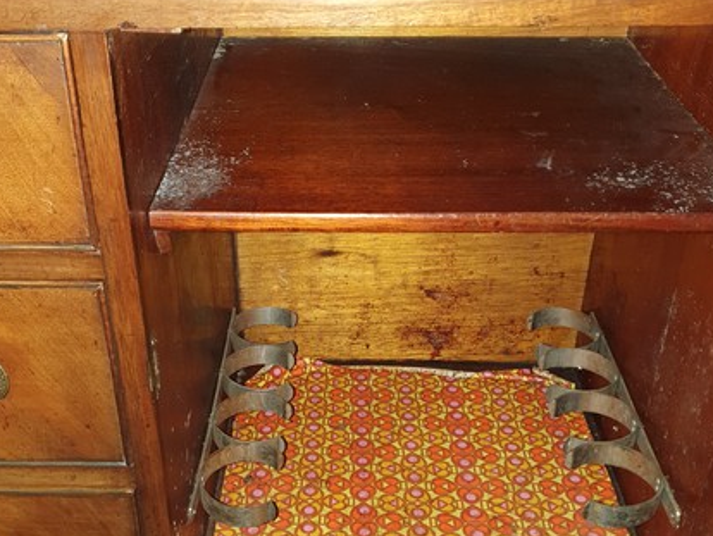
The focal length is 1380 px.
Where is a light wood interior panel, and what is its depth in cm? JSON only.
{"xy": [414, 292], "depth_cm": 161.0}
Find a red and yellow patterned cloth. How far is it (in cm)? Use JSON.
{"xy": [424, 519], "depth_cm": 139.0}
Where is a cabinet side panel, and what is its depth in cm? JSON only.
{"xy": [173, 274], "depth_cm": 120.3}
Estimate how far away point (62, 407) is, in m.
1.106
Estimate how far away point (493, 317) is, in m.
1.628
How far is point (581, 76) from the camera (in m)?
1.299
